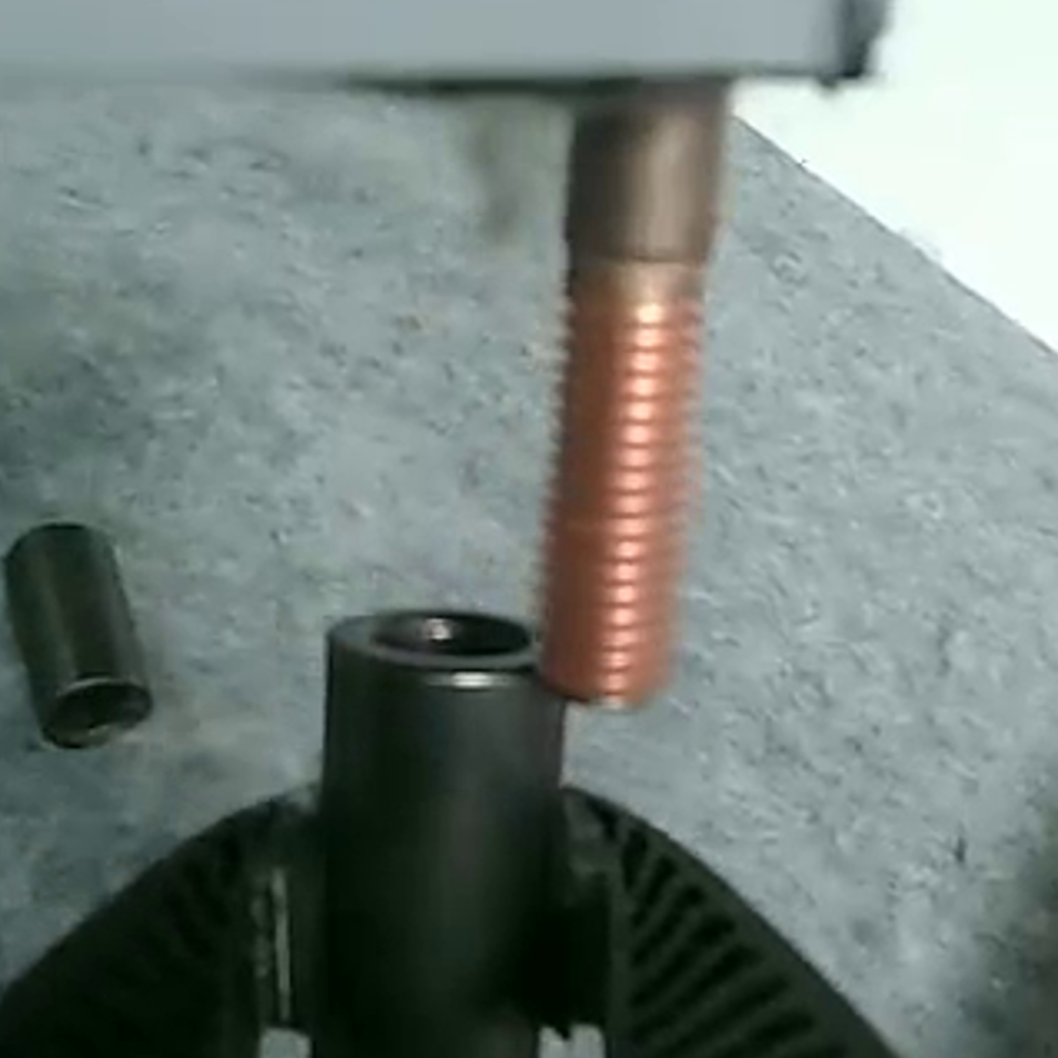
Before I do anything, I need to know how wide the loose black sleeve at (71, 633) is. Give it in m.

roughly 0.017 metres

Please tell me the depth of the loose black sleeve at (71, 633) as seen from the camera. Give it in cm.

roughly 23.3 centimetres

